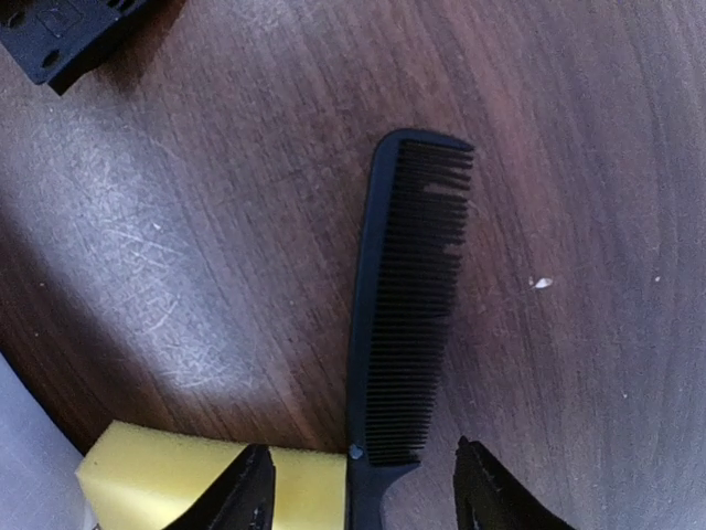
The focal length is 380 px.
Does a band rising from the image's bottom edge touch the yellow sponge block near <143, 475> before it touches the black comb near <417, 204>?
Yes.

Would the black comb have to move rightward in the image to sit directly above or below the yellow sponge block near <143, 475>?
No.

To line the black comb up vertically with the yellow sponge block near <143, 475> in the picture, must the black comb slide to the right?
No.

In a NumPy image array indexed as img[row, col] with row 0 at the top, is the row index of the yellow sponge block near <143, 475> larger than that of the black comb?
Yes.

